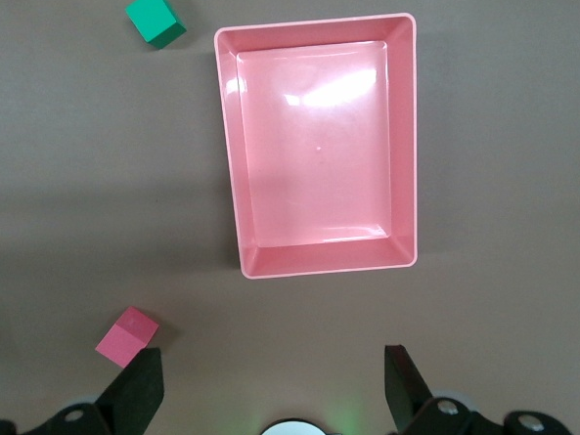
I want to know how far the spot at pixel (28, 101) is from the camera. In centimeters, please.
56.1 centimeters
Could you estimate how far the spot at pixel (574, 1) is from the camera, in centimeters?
51.2 centimeters
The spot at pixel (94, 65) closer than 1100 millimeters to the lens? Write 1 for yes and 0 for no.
1
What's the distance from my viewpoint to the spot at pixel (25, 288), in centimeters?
63.7 centimeters
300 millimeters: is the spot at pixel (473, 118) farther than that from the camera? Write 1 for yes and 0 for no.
1
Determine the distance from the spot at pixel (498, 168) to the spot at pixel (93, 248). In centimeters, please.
65.3 centimeters
